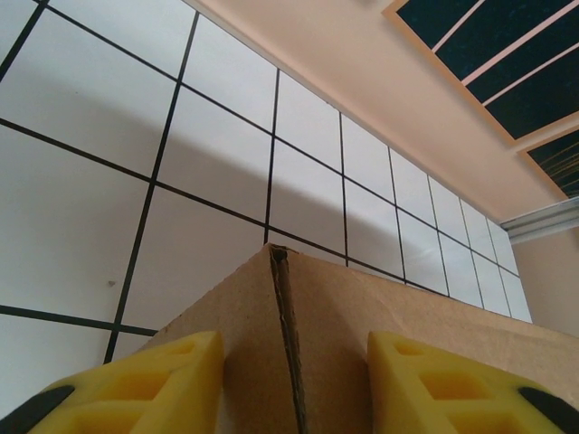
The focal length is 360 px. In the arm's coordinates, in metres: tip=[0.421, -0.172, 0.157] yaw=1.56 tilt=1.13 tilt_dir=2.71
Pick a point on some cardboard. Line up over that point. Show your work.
Cardboard: pixel (314, 389)
Spot straight below the gripper: (109, 382)
Offset right in the picture ≈ -0.008 m (as if seen from straight overhead; perspective puts the point's pixel right of the landing spot)
Offset up in the picture ≈ -0.011 m
Picture right, in the arm's axes = (cos(yaw), sin(yaw)) = (cos(1.56), sin(1.56)) = (0.011, 1.000)
Picture up, in the arm's axes = (-sin(yaw), cos(yaw)) = (-1.000, 0.011)
Move = offset right × picture right + offset up × picture up = -0.008 × (0.011, 1.000) + (-0.011) × (-1.000, 0.011) = (0.011, -0.008) m
Goal = tip + move = (0.421, -0.172) + (0.011, -0.008) = (0.432, -0.180) m
Length of the move = √(0.011² + (-0.008)²) = 0.014 m
Lined up already (within 0.02 m)? 0.014 < 0.02, so yes
